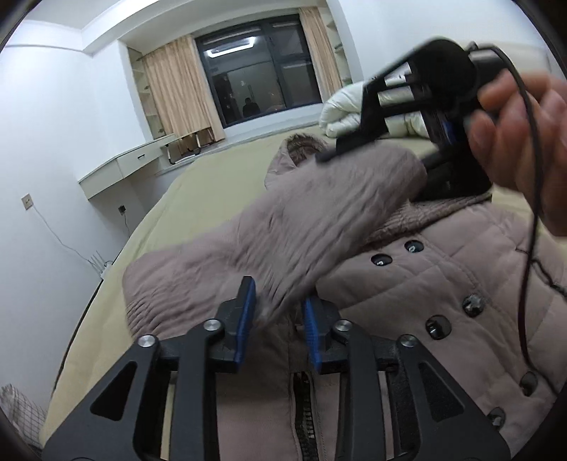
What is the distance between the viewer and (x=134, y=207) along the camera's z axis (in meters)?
1.890

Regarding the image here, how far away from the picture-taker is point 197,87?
210.4cm

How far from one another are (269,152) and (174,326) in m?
0.895

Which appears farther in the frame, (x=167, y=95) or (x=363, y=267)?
(x=167, y=95)

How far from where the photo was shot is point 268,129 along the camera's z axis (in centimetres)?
216.7

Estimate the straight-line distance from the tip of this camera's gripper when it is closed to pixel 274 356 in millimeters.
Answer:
82

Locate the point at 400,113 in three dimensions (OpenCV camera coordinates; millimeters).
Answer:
(76, -74, 105)

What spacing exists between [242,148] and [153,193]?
1.363 m

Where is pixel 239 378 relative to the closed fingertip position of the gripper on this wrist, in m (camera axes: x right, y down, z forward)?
(-0.034, 0.092, 0.025)

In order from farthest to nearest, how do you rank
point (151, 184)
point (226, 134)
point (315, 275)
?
point (226, 134) > point (151, 184) > point (315, 275)

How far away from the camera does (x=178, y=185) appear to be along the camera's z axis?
0.871m

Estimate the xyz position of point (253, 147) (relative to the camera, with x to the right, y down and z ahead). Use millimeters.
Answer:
(-137, -465, 1133)

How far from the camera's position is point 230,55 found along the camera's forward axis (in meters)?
2.119

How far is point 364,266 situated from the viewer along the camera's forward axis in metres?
0.226

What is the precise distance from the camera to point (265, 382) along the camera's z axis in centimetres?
14.9

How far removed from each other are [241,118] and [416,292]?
2941 mm

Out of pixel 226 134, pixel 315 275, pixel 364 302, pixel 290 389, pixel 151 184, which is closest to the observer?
pixel 315 275

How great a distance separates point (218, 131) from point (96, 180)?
1657mm

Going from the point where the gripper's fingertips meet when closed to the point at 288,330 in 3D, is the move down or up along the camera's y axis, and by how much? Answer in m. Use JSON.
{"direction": "down", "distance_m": 0.055}

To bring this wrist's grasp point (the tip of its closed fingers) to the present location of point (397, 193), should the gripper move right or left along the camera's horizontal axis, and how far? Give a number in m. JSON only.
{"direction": "right", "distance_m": 0.067}

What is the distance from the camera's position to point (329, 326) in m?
0.079

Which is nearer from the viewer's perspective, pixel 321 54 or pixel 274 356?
pixel 274 356

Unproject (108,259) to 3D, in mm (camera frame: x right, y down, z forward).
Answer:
(-1383, 225, 1360)

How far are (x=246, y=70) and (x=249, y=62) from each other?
12.8 centimetres

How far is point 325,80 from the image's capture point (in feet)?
7.419

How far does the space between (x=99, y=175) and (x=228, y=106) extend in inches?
75.66

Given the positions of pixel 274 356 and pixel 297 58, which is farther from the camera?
pixel 297 58
